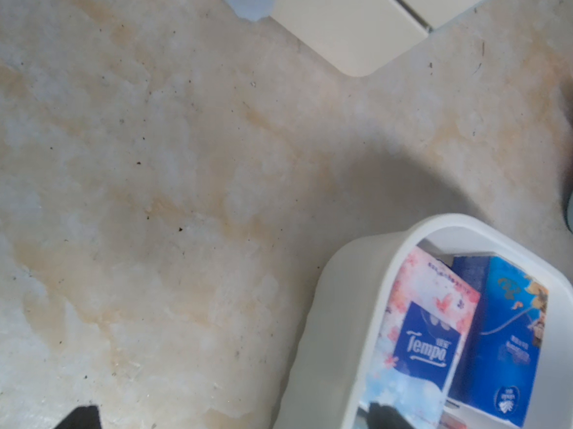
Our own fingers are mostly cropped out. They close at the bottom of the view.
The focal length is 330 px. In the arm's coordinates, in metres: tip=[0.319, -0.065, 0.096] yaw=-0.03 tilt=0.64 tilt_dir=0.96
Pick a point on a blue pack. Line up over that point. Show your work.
Blue pack: at (494, 380)
Going straight down, the gripper lands at: (182, 347)
Offset right in the image: about 0.142 m
Offset up in the image: about -0.014 m
Image right, in the arm's axes = (cos(yaw), sin(yaw)) = (cos(-0.03), sin(-0.03)) = (1.000, -0.030)
Image up, in the arm's axes = (-sin(yaw), cos(yaw)) = (0.030, 1.000)
Move = offset right * image right + offset up * image up = 0.142 * (1.000, -0.030) + (-0.014) * (0.030, 1.000) = (0.142, -0.018) m
Goal = tip + move = (0.319, -0.065) + (0.142, -0.018) = (0.461, -0.083) m
Distance to move = sqrt(0.142^2 + (-0.018)^2) = 0.143 m
Lined up before moving (within 0.02 m)? 0.143 >= 0.02, so no
